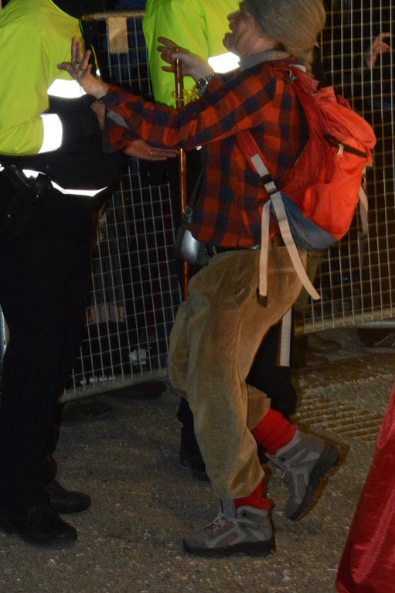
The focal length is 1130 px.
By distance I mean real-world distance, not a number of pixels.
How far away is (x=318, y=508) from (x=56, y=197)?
1.65 meters

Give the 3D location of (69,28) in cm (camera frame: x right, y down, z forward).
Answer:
(-45, -95, 400)

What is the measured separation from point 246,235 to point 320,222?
0.90 ft

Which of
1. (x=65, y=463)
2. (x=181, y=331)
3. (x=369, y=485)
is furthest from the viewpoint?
(x=65, y=463)

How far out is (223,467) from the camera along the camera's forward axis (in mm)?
4038

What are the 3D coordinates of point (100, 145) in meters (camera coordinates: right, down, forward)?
(-0.35, -0.55, 4.10)

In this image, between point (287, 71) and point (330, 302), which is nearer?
point (287, 71)

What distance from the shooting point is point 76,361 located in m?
5.41

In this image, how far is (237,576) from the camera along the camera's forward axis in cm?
402

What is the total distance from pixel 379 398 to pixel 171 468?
4.41 feet

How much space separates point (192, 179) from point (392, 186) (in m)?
2.07

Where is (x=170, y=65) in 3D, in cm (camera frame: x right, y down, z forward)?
(-11, -91, 448)

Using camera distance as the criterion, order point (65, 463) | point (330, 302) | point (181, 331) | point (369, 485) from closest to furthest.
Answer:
point (369, 485), point (181, 331), point (65, 463), point (330, 302)

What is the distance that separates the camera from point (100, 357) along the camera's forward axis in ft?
17.7

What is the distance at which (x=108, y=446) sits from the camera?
522cm

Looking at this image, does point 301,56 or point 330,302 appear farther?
point 330,302

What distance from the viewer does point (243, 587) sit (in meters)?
3.94

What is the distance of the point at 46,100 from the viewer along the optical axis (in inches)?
154

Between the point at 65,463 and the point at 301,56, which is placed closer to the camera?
the point at 301,56

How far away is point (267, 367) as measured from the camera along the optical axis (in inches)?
183

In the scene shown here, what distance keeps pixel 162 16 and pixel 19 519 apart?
2033 mm

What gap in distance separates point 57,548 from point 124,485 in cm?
64

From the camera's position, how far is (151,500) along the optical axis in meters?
4.63
